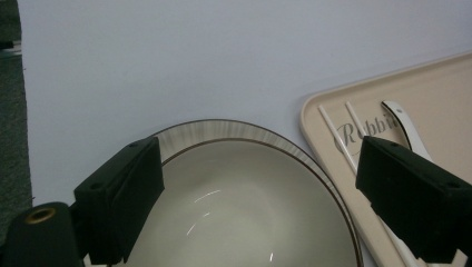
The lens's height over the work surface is 197 mm.
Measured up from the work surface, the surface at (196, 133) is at 26 mm.
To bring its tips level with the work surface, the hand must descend 95 mm.
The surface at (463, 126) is 0 mm above the work surface.
